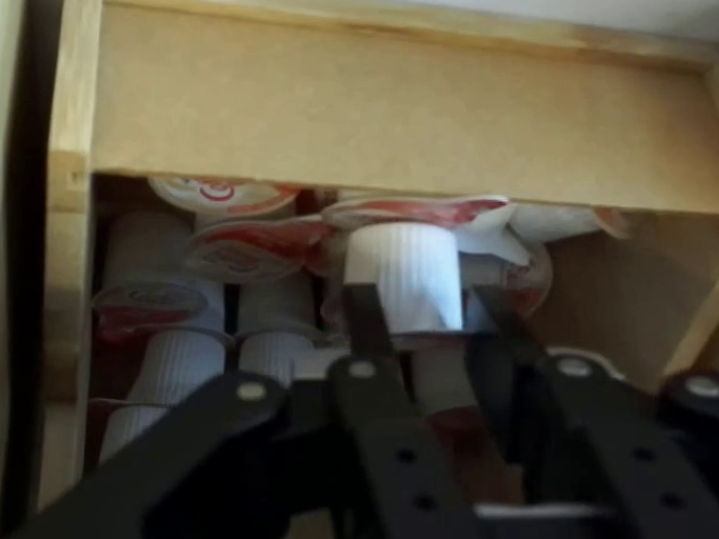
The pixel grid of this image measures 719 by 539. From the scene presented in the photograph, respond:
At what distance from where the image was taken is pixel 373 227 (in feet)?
0.62

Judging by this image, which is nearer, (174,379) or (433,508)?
(433,508)

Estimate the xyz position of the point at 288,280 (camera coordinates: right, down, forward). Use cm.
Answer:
(-2.6, 0.4, 27.6)

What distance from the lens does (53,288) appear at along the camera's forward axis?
15.4 centimetres

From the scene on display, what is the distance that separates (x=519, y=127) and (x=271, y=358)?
0.13 meters

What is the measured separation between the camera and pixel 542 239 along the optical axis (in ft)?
0.73

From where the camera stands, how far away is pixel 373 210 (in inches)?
7.32

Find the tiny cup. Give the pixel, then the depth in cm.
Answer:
(405, 273), 18.2 cm

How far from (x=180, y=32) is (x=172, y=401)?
0.13 metres

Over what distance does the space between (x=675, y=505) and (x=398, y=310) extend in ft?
0.30

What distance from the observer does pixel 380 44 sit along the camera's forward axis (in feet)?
0.58

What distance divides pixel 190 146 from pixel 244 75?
23mm

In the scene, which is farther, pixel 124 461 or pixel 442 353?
pixel 442 353

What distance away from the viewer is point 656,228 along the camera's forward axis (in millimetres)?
217

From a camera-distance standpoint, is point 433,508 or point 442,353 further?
point 442,353

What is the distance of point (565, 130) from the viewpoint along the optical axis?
182 millimetres

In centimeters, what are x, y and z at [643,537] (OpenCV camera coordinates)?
(3.0, 2.8, 8.6)

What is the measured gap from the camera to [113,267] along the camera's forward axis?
232mm
